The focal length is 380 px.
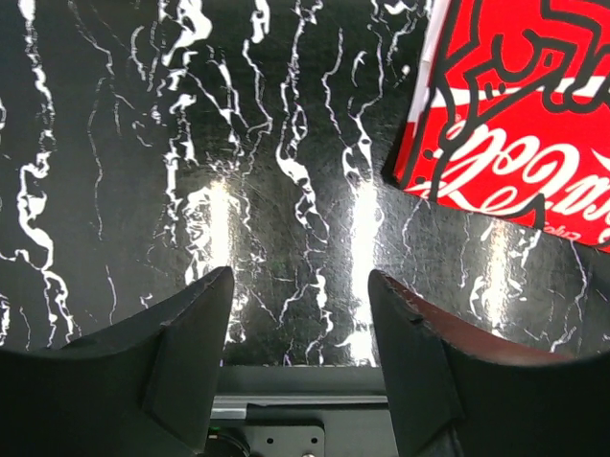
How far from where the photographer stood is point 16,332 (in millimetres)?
322

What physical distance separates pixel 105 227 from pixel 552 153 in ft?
1.192

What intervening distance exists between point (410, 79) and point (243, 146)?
14.7cm

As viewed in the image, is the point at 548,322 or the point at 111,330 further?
the point at 548,322

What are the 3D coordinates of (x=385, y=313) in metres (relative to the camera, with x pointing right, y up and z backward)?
(0.027, -0.029, -0.127)

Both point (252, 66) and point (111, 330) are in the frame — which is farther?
point (252, 66)

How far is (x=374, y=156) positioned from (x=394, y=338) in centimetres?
22.2

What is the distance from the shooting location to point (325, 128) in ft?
1.009

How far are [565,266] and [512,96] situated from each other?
0.163 meters

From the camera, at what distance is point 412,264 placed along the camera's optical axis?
0.326 meters

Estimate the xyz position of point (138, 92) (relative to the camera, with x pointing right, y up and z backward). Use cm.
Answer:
(-13.3, 10.9, -29.9)

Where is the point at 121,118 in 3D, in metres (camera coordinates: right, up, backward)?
(-0.149, 0.089, -0.301)

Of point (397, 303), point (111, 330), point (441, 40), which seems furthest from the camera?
point (441, 40)

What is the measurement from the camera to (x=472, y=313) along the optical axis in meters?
0.334

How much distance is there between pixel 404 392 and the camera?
0.336 feet

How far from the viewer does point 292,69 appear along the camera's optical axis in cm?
30.0

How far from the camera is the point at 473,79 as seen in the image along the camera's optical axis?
0.274m

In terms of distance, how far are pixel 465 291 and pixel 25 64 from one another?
410mm

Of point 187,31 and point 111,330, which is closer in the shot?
point 111,330

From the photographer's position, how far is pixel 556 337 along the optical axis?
34.0 centimetres

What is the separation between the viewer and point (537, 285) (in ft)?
1.091

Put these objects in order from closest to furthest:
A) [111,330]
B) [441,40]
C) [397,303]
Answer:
1. [111,330]
2. [397,303]
3. [441,40]

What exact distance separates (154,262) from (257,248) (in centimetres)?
8.9
